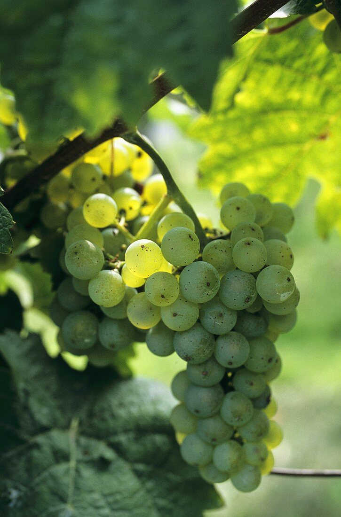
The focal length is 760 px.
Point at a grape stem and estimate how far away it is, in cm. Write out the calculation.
Pixel: (169, 182)
Endpoints: (134, 133), (207, 242)
Span in the image = √((207 − 134)² + (242 − 133)²) = 131 px
Physical span ≈ 4.8 cm
Distance = focal length × physical span ÷ span in the image = 760 × 4.8 ÷ 131 = 27.8 cm
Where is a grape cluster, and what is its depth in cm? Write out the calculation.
Pixel: (180, 299)
Endpoints: (87, 156), (271, 466)
Span in the image = √((271 − 87)² + (466 − 156)²) = 360 px
Physical span ≈ 13.1 cm
Distance = focal length × physical span ÷ span in the image = 760 × 13.1 ÷ 360 = 27.7 cm
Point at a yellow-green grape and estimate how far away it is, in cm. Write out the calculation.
Pixel: (143, 258)
Endpoints: (142, 278), (144, 238)
Span in the image = √((144 − 142)² + (278 − 238)²) = 40 px
Physical span ≈ 1.3 cm
Distance = focal length × physical span ÷ span in the image = 760 × 1.3 ÷ 40 = 24.7 cm
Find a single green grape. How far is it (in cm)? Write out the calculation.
Pixel: (83, 259)
Endpoints: (73, 242), (94, 276)
Span in the image = √((94 − 73)² + (276 − 242)²) = 40 px
Physical span ≈ 1.4 cm
Distance = focal length × physical span ÷ span in the image = 760 × 1.4 ÷ 40 = 26.6 cm
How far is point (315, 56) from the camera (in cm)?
34.3
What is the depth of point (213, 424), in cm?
27.8
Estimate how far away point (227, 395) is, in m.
0.276
